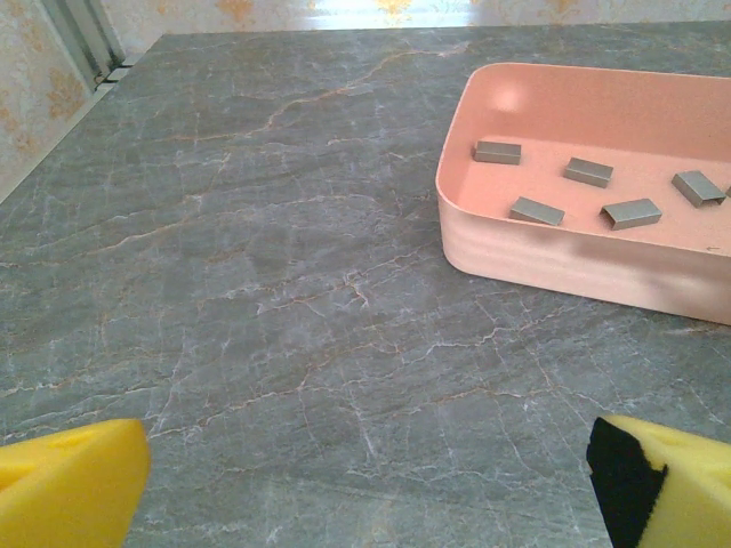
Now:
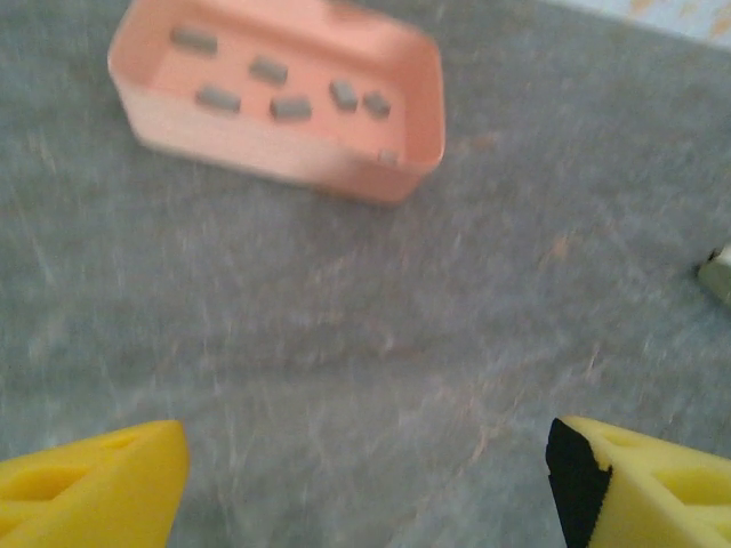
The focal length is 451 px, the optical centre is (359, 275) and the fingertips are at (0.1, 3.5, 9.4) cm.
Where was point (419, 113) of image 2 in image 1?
out of view
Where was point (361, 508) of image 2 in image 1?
out of view
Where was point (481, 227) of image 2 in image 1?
out of view
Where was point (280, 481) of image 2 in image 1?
out of view
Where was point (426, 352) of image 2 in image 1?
out of view
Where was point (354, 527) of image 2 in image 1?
out of view
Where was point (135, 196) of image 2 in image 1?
[456, 332]
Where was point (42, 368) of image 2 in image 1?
out of view
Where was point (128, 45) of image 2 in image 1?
[447, 160]
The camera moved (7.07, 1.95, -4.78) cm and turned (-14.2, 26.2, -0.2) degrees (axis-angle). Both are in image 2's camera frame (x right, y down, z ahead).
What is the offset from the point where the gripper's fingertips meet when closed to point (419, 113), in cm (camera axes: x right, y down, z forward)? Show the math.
Same point in image 1: out of view, so can't triangulate
Depth by eye ~ 30.7 cm
Right of the camera = (x - centre x) * depth / focal length = (419 - 359) * 30.7 / 451 = 4.1 cm
Down from the camera = (y - centre y) * depth / focal length = (113 - 275) * 30.7 / 451 = -11.0 cm
Offset = (right, down, depth) - fingertips = (4.1, -11.0, 30.7) - (0.1, 3.5, 9.4) = (4.0, -14.5, 21.3) cm
Would the fingertips close on that exact spot? no
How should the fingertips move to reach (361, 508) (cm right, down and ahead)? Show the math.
Same point in image 1: out of view, so can't triangulate
Depth by eye ~ 19.7 cm
Right of the camera = (x - centre x) * depth / focal length = (361 - 359) * 19.7 / 451 = 0.1 cm
Down from the camera = (y - centre y) * depth / focal length = (508 - 275) * 19.7 / 451 = 10.2 cm
Offset = (right, down, depth) - fingertips = (0.1, 10.2, 19.7) - (0.1, 3.5, 9.4) = (0.0, 6.7, 10.3) cm
Would the fingertips close on that exact spot? no
